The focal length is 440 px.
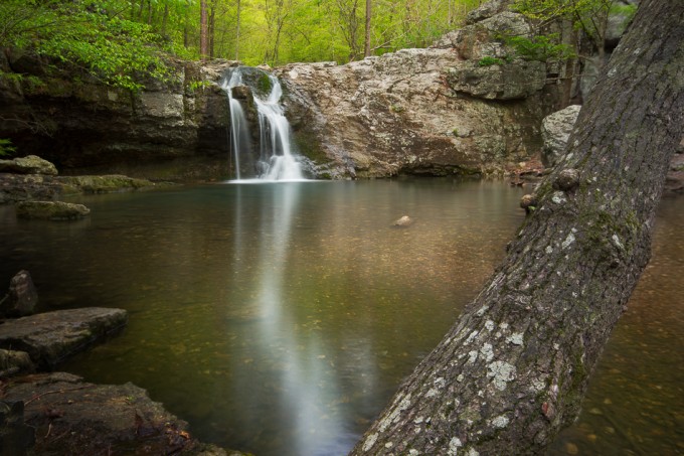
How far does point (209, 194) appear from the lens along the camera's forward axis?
531 inches

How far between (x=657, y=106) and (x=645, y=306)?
2903 millimetres

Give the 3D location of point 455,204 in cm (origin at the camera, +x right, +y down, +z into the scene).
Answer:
(298, -61, 1150)

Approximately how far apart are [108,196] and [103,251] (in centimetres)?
724

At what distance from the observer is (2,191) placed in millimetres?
10984

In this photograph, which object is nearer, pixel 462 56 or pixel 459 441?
pixel 459 441

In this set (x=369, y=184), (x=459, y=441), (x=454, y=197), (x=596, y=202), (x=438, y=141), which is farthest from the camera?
(x=438, y=141)

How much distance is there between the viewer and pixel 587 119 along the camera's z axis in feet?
6.96

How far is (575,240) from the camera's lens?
171 cm

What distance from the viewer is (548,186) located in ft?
6.34

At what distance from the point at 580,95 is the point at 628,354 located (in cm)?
2141

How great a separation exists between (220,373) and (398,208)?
8124 millimetres

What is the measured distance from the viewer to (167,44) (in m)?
9.22

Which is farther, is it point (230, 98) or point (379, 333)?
point (230, 98)

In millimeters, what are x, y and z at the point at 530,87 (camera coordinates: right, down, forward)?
(9089, -6786, 21031)

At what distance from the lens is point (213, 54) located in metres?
30.2

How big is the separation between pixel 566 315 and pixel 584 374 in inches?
8.0

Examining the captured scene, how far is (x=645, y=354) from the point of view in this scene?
3232 mm

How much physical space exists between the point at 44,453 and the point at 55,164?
689 inches

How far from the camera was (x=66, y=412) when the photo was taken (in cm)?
228

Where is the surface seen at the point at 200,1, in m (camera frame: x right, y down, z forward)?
(-6.63, -10.61, 20.47)

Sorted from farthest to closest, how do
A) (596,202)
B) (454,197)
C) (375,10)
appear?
(375,10)
(454,197)
(596,202)

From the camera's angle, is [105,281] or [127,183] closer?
[105,281]
